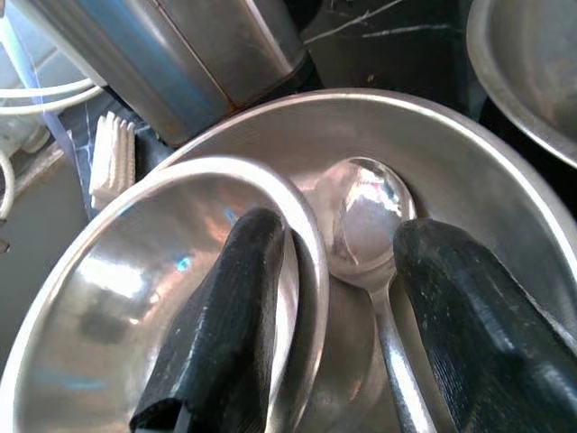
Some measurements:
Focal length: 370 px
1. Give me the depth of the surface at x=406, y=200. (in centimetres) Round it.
13 cm
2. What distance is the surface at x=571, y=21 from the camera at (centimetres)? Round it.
12 cm
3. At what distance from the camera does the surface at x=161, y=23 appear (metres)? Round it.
0.18 m
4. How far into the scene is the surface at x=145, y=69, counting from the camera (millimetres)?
189 mm
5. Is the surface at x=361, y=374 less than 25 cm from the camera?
yes
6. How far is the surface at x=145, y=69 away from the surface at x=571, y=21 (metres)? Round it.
0.19 m
